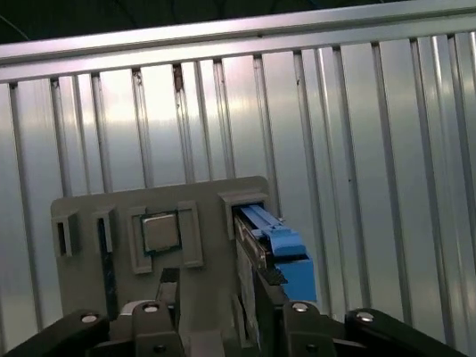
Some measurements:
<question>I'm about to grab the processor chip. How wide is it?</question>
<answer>3.2 cm</answer>
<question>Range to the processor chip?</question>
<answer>32.5 cm</answer>
